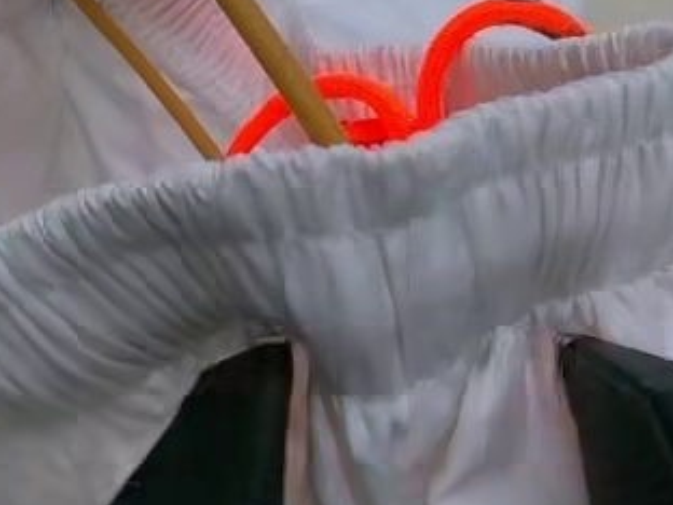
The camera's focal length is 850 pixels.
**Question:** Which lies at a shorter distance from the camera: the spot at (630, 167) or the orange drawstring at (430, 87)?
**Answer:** The spot at (630, 167).

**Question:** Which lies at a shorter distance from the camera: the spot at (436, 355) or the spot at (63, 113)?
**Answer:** The spot at (436, 355).

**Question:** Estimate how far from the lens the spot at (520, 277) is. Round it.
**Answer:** 9 cm.

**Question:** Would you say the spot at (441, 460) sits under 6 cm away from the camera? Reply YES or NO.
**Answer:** NO.

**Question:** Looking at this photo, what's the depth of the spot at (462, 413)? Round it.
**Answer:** 9 cm.

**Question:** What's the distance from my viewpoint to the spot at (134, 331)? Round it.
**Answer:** 9 cm.

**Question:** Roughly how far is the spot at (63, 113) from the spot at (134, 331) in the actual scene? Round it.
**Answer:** 9 cm.

